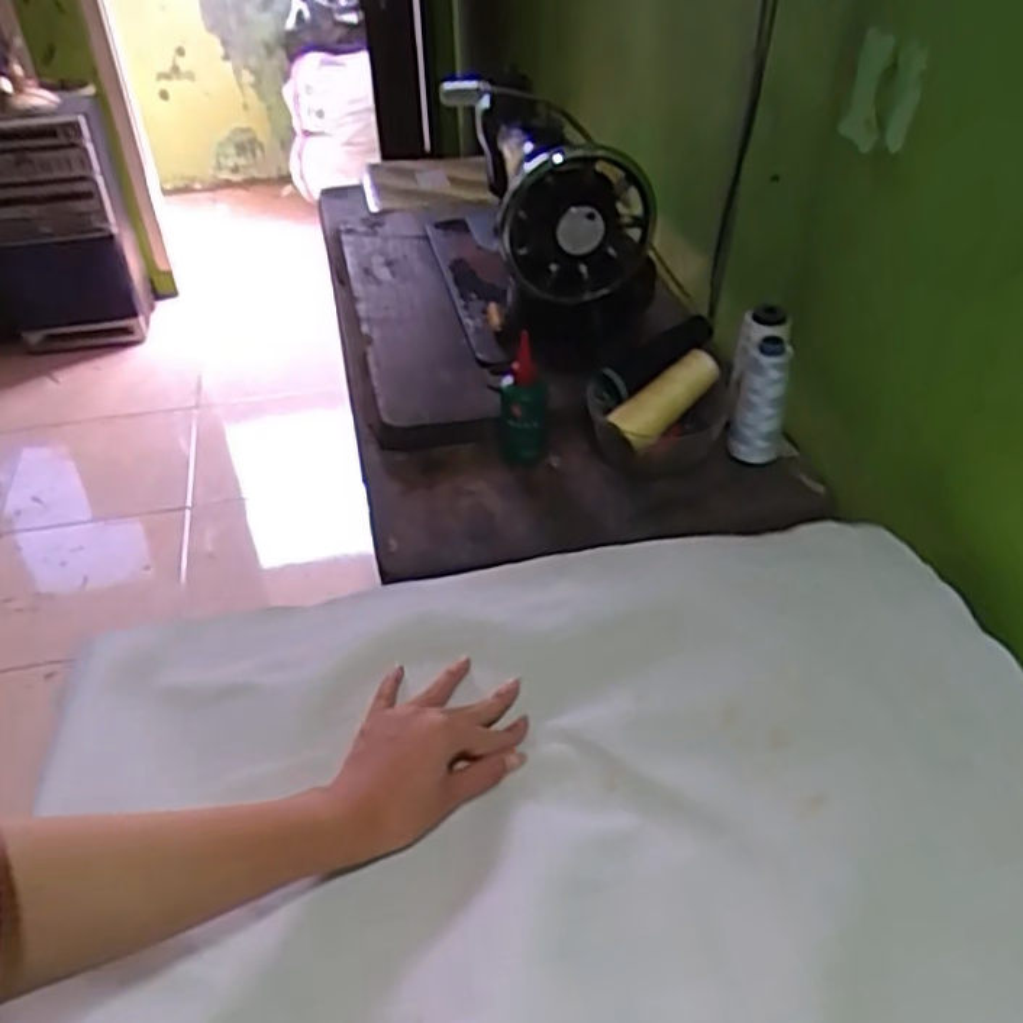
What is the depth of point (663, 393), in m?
0.75
